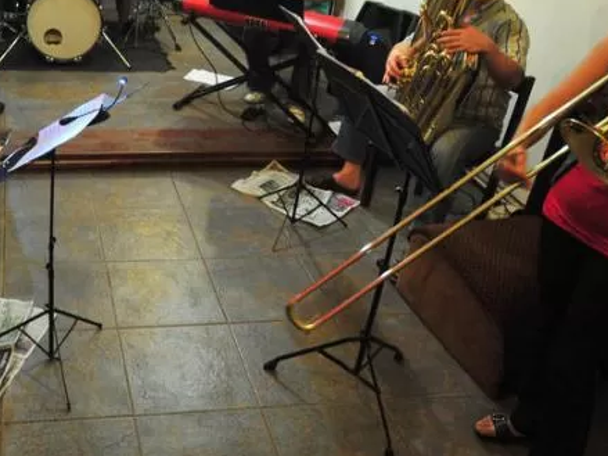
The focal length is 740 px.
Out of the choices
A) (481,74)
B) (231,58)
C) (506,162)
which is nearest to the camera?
(506,162)

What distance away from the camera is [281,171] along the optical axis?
14.1ft

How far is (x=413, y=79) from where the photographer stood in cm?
318

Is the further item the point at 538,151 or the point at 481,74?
the point at 538,151

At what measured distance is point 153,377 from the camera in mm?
2743

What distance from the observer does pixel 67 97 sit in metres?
4.75

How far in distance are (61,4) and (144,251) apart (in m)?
2.33

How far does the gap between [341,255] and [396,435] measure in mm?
1099

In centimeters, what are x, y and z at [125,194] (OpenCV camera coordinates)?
(-95, -17, 382)

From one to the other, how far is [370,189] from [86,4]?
2.39 m

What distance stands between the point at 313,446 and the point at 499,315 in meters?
0.86

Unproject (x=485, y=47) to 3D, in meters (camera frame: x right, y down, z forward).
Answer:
(0.68, -0.69, 2.90)

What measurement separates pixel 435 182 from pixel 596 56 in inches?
23.7

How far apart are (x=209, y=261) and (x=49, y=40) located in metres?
2.53

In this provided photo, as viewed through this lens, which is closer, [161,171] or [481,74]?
[481,74]

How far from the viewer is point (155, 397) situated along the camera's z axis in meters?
2.67

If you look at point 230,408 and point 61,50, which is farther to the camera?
point 61,50

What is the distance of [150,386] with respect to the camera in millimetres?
2708

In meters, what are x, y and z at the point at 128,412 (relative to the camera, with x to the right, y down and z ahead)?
(-0.62, 0.64, 2.59)

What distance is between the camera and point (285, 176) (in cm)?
424

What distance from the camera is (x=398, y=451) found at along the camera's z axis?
2688 millimetres

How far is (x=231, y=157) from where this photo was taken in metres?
4.25

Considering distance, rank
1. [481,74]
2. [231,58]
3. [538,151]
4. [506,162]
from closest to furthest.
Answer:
[506,162], [481,74], [538,151], [231,58]
